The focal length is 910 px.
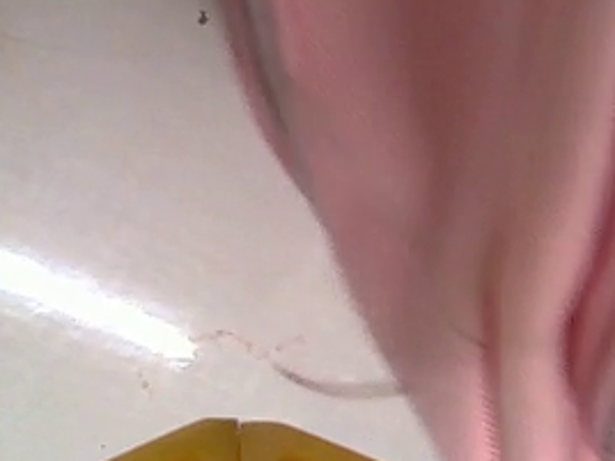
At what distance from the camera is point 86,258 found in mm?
163

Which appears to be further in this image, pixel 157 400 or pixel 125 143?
pixel 157 400

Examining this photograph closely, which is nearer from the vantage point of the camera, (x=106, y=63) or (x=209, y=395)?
(x=106, y=63)

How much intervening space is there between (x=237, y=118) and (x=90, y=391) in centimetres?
6.1

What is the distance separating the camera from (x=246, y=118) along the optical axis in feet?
0.539

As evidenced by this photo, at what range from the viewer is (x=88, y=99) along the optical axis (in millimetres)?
148

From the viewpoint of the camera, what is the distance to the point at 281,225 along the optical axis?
0.180 m

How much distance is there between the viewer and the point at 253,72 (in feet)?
0.517

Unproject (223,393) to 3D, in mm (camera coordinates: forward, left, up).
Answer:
(194, 18, -34)

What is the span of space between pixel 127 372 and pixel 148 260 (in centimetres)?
2.5

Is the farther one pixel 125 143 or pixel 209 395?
pixel 209 395

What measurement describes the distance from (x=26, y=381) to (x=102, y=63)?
0.209 ft

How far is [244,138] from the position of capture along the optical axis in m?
0.166

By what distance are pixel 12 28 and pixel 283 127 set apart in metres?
0.052

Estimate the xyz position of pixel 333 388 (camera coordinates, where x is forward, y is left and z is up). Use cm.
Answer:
(20.8, -0.5, -3.5)

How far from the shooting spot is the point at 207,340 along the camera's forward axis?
185 mm

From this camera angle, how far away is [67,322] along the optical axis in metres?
0.168

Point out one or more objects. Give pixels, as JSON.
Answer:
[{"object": "pink bag", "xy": [593, 88]}]
